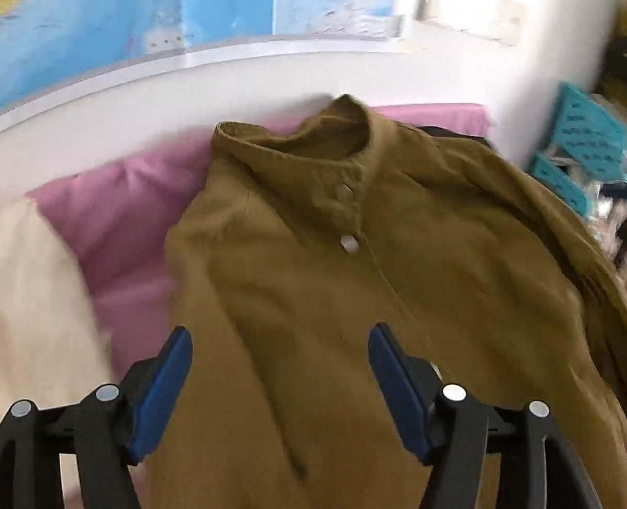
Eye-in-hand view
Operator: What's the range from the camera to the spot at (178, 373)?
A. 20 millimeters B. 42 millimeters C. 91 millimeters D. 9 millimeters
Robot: C
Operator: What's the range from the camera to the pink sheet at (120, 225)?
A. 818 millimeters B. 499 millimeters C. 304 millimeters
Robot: C
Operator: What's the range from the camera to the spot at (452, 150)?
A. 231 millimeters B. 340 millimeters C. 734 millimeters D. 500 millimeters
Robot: B
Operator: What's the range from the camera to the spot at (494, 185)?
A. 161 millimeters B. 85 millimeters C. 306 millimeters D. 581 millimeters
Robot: C
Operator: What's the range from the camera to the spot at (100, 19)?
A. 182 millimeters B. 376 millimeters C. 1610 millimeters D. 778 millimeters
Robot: A
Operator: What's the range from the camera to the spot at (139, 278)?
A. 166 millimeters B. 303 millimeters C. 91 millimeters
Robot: B
